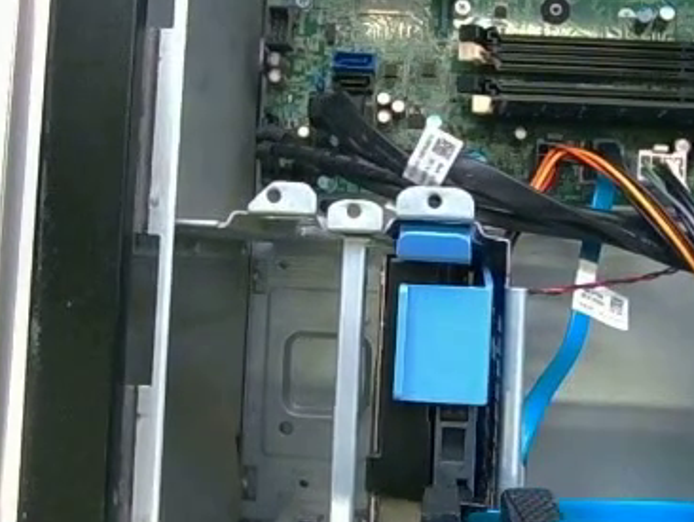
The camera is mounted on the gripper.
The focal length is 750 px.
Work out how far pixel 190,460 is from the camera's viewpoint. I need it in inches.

9.8

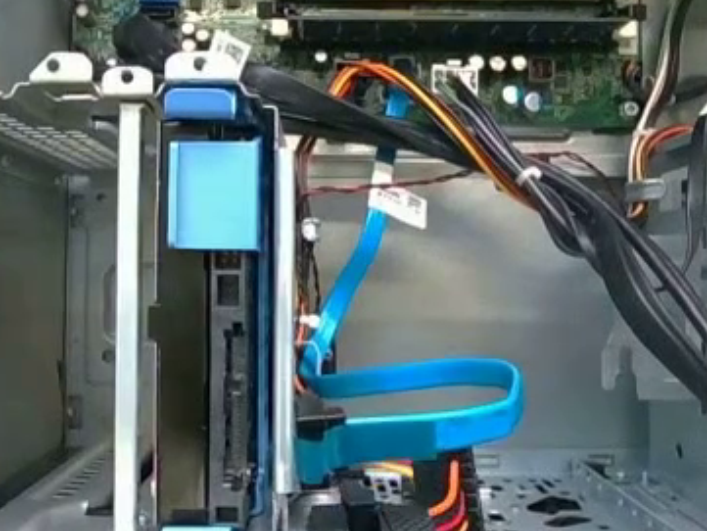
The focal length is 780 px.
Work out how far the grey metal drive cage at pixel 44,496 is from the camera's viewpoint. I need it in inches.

9.1

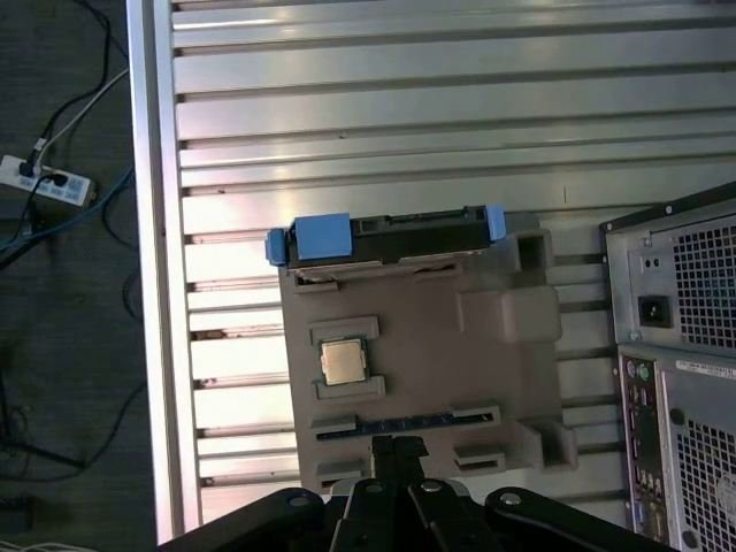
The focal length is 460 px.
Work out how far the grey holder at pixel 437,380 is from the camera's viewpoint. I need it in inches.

14.5

